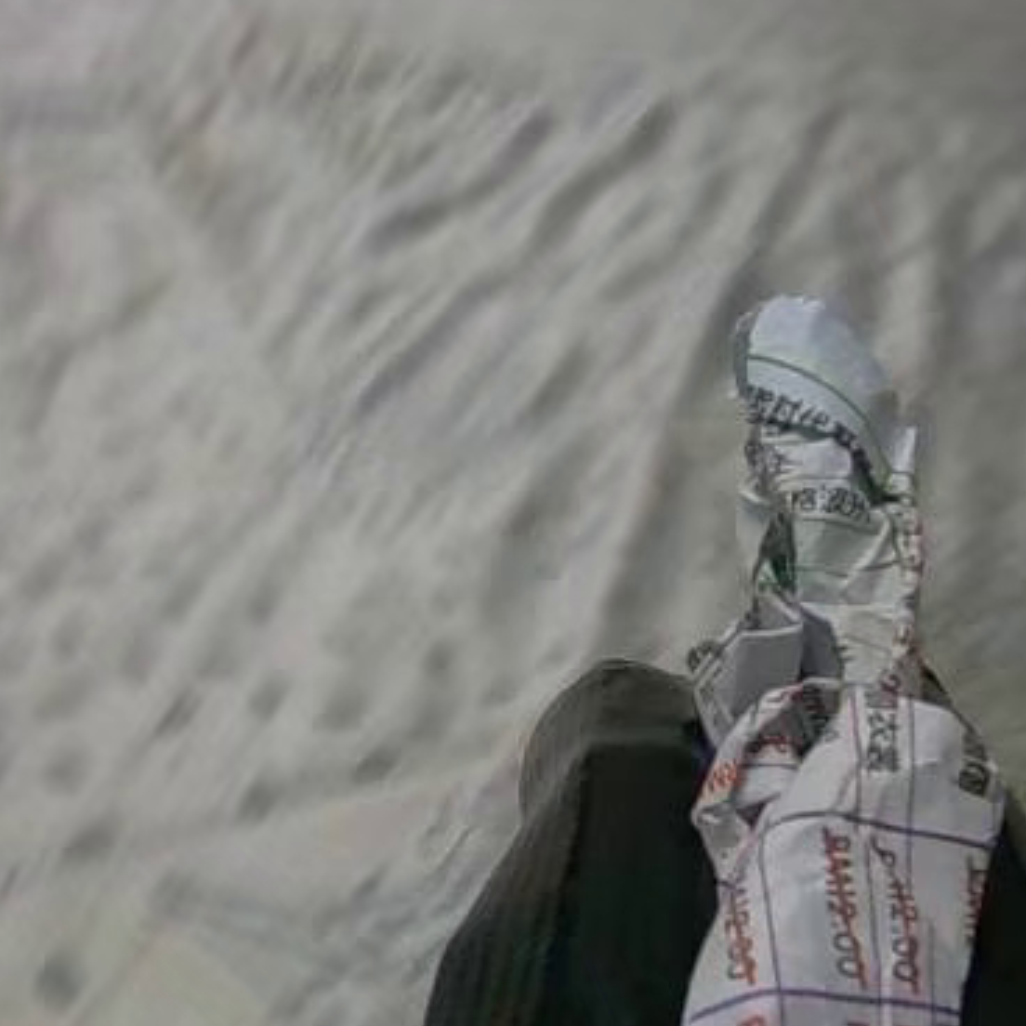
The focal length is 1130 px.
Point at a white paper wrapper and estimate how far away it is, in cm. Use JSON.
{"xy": [851, 798], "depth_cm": 6.3}
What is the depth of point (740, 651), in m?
0.076
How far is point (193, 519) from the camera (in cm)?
23.1
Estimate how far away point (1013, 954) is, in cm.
6.2
